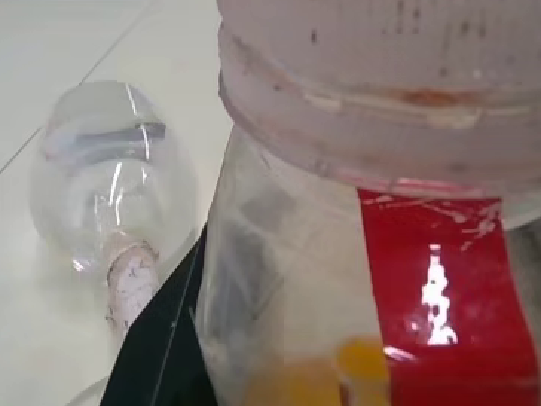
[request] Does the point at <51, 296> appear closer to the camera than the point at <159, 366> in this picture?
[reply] no
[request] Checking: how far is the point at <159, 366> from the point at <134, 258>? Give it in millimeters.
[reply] Just about 157 mm.
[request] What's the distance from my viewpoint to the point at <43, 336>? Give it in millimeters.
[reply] Estimated at 245 mm.
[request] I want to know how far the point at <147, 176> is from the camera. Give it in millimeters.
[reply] Roughly 245 mm from the viewpoint.
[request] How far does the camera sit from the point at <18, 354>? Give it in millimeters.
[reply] I'd say 240 mm.
